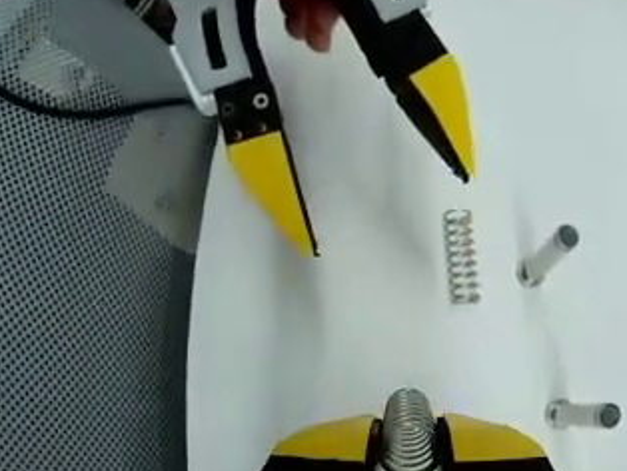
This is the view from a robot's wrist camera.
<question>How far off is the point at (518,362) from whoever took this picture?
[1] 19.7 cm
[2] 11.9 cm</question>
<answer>[1]</answer>
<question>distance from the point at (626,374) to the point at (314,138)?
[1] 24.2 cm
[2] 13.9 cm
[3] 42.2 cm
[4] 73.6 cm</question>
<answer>[1]</answer>
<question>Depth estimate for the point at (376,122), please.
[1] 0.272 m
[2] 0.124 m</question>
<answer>[1]</answer>
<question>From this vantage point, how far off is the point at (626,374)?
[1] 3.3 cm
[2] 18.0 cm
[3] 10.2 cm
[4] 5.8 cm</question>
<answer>[2]</answer>
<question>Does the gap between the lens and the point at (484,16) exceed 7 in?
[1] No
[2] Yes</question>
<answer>[2]</answer>
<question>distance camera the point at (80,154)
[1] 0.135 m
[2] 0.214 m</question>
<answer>[2]</answer>
